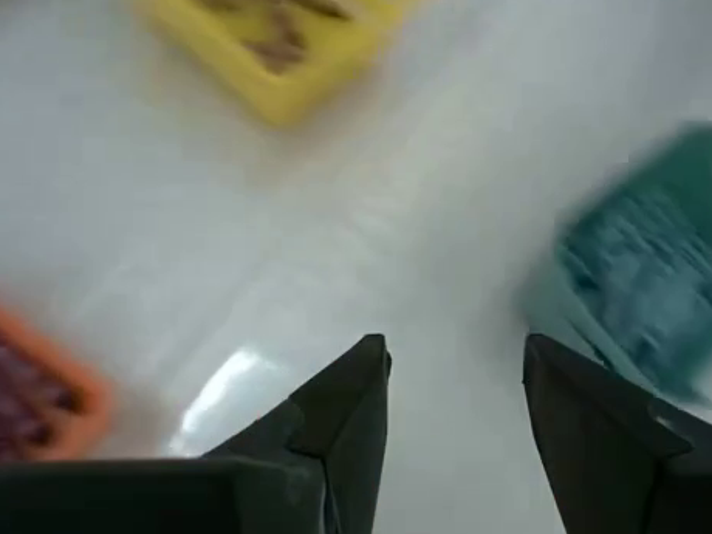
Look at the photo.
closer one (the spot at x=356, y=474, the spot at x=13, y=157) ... the spot at x=356, y=474
